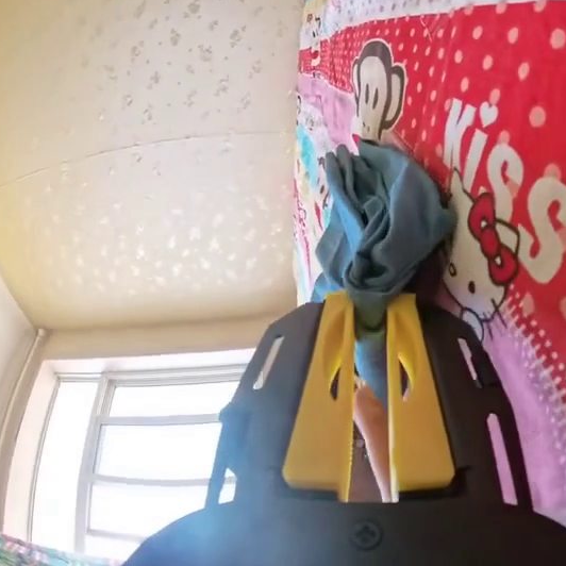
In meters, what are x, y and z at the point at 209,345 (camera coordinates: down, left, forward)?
(0.405, 0.509, 2.003)

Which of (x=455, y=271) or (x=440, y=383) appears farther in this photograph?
(x=455, y=271)

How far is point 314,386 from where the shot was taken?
0.079 meters

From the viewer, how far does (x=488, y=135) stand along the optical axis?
8.7cm

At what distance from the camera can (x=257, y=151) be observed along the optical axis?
4.643 feet

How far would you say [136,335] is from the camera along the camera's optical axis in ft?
6.887

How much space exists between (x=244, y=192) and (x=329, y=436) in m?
1.591

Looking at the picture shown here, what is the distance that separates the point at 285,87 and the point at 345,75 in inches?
40.38

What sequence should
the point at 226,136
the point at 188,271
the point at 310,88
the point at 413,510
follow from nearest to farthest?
1. the point at 413,510
2. the point at 310,88
3. the point at 226,136
4. the point at 188,271

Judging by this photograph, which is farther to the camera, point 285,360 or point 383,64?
point 383,64

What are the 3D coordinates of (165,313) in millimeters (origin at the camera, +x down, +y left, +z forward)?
(199, 841, 2092)

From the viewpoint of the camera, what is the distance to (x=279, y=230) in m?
1.712

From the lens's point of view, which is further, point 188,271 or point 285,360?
point 188,271

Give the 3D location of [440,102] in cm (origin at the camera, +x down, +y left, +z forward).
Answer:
(-9.9, -7.7, 12.8)

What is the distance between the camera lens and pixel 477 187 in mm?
99

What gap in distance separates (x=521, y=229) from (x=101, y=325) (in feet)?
8.454

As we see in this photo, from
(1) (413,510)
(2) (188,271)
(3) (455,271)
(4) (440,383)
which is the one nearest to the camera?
(1) (413,510)

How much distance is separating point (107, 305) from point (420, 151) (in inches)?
91.60

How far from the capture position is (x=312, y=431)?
0.068m

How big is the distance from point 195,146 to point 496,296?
1.551 m

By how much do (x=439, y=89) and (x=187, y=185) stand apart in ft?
5.127

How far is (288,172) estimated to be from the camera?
1.489 metres

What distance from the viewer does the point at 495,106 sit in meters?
0.081
